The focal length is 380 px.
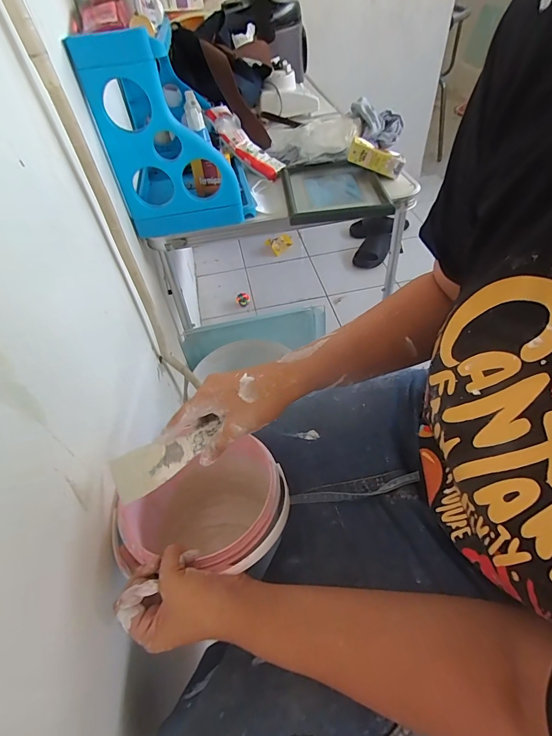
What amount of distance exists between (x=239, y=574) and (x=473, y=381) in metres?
0.28

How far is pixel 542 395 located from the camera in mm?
207

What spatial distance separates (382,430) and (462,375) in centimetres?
21.9

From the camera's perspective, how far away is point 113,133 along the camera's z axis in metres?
0.63

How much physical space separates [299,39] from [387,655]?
1574 mm

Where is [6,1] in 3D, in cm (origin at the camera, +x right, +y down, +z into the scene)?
(-25.8, -35.1, 36.0)

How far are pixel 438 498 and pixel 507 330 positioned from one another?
0.508 ft

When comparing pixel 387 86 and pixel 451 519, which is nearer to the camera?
pixel 451 519

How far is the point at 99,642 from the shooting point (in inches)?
14.38

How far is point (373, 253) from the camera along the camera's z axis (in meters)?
1.64

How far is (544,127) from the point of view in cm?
19.5

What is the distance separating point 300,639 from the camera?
0.31 metres

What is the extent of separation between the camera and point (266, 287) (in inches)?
63.45

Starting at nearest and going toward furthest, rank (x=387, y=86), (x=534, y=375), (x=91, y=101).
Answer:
(x=534, y=375)
(x=91, y=101)
(x=387, y=86)

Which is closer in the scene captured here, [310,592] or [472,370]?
[472,370]

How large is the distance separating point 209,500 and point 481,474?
0.47m

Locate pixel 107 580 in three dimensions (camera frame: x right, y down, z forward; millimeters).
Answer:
(-176, 222, 395)

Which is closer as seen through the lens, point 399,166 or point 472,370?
point 472,370

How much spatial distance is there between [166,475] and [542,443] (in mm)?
345

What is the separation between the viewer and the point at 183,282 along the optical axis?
1544 mm

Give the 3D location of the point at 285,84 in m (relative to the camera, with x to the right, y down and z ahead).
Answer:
(0.028, -0.836, 1.107)

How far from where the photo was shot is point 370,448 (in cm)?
44.9

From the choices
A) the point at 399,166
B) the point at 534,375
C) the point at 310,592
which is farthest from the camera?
the point at 399,166
